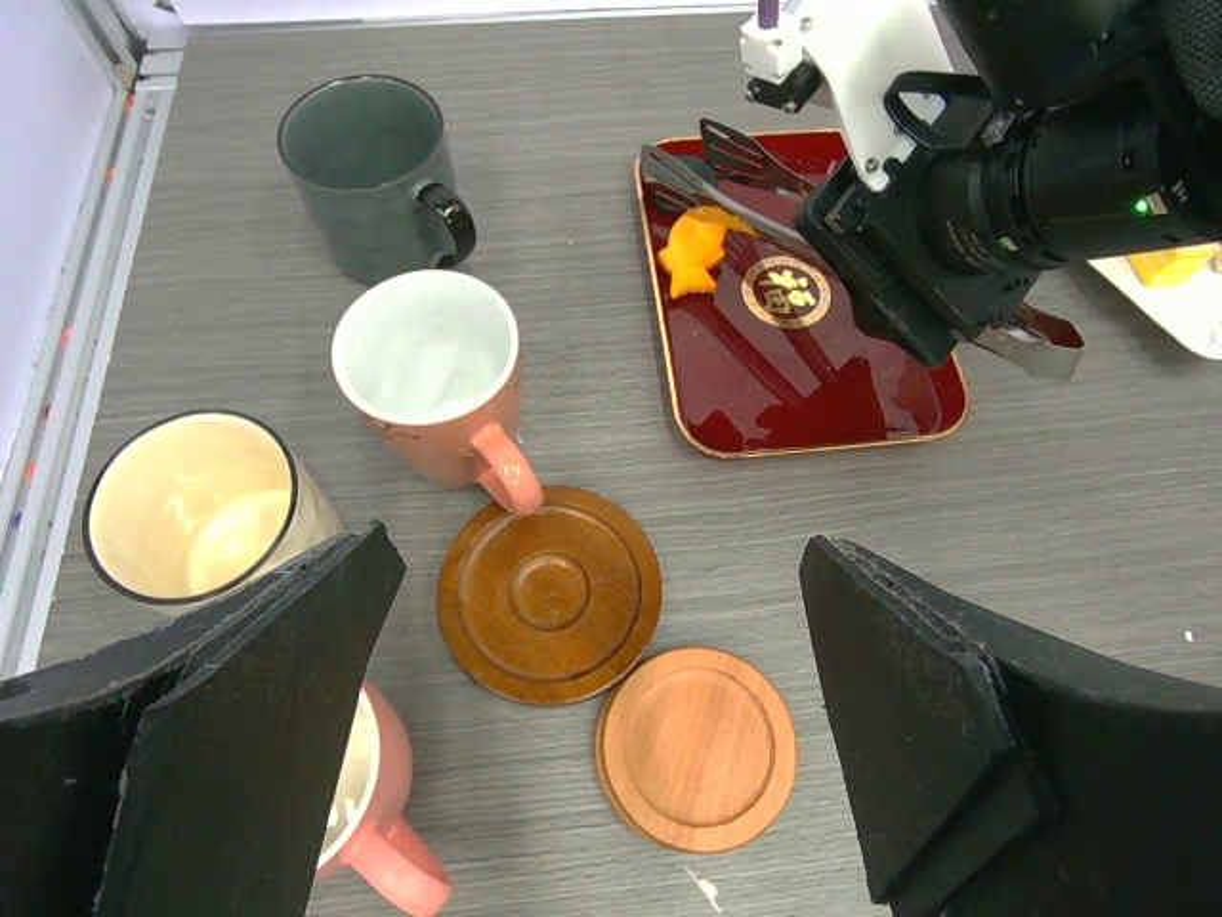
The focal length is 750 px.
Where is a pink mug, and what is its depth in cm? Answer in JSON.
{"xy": [426, 363], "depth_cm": 38.2}
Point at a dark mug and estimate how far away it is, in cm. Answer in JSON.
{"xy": [363, 138], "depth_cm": 44.4}
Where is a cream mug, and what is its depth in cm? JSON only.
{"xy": [201, 505], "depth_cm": 35.6}
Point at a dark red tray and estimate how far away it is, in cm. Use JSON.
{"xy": [760, 386], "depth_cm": 43.7}
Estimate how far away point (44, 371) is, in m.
0.482
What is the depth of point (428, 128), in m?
0.425
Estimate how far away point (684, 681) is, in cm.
35.3
